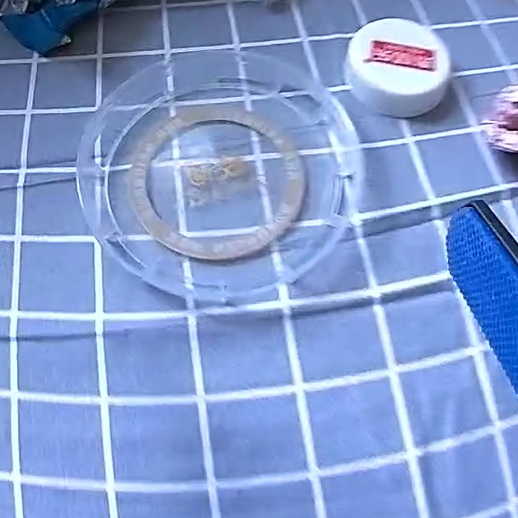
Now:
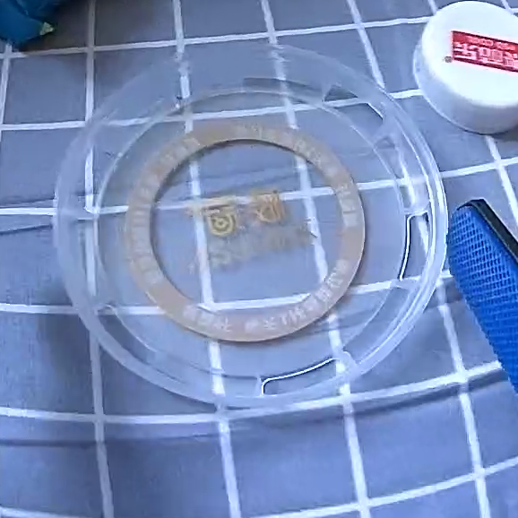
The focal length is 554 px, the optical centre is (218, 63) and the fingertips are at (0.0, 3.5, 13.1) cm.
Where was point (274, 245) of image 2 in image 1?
[237, 192]
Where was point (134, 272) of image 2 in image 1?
[134, 210]
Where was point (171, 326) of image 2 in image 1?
[159, 248]
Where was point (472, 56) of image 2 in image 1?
[387, 58]
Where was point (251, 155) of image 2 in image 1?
[220, 130]
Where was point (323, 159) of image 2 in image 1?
[273, 134]
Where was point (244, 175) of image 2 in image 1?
[214, 143]
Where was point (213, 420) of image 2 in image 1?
[185, 315]
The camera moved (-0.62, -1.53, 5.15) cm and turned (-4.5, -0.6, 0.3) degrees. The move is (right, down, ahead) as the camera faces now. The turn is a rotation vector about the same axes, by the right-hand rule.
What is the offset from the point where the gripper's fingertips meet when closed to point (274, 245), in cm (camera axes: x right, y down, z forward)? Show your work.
In image 1: (237, 192)
Lens distortion: small
With the camera's turn undone = (237, 192) rotated by (4.5, 0.6, -0.3) degrees = (243, 147)
Parallax in y = 147 - 245 = -98 px
Pixels from centre = 147 - 63 = 84 px
Depth = (focal length · move down - pixels from centre · move ahead) / parallax = (554 · (-1.53) - 84 · 5.15) / (-98) = (-847.62 - 432.6) / (-98) = -1280.22 / (-98) = 13.1 cm
Right of the camera ≈ 1.4 cm
Down from the camera ≈ 4.5 cm
From the fingertips = (right, down, depth) - fingertips = (1.4, 4.5, 13.1) - (0.0, 3.5, 13.1) = (1.4, 1.0, 0.0) cm
Between the fingers? yes
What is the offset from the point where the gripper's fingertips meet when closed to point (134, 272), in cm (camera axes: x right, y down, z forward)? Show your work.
In image 1: (134, 210)
Lens distortion: noticeable, but triangulation still works here
With the camera's turn undone = (134, 210) rotated by (4.5, 0.6, -0.3) degrees = (142, 165)
Parallax in y = 165 - 272 = -107 px
Pixels from centre = 165 - 63 = 102 px
Depth = (focal length · move down - pixels from centre · move ahead) / parallax = (554 · (-1.53) - 102 · 5.15) / (-107) = (-847.62 - 525.3) / (-107) = -1372.92 / (-107) = 12.8 cm
Right of the camera ≈ -2.1 cm
Down from the camera ≈ 5.1 cm
From the fingertips = (right, down, depth) - fingertips = (-2.1, 5.1, 12.8) - (0.0, 3.5, 13.1) = (-2.1, 1.6, -0.3) cm
Between the fingers? maybe
